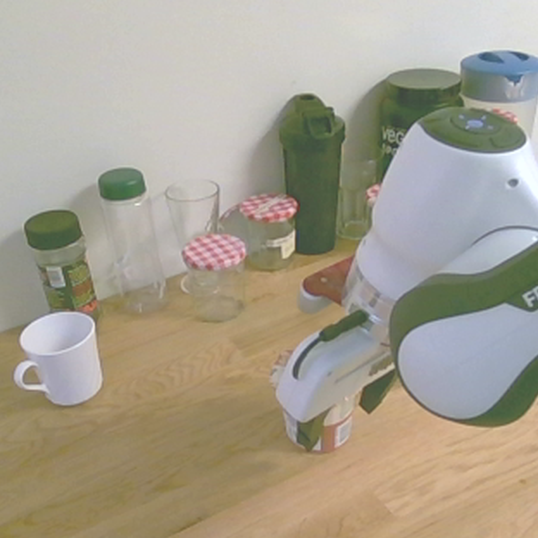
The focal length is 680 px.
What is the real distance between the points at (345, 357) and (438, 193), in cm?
15.1
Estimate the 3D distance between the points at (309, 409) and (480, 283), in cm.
22.2
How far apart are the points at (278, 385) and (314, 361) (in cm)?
5.0
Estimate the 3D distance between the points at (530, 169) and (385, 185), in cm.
9.6
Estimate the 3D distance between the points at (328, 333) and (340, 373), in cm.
5.1
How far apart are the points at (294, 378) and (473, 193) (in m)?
0.200
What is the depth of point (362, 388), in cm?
71.0
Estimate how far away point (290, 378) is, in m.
0.550
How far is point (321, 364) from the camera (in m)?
0.526
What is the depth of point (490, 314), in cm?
36.6
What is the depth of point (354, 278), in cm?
53.3
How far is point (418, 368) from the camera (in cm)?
40.2
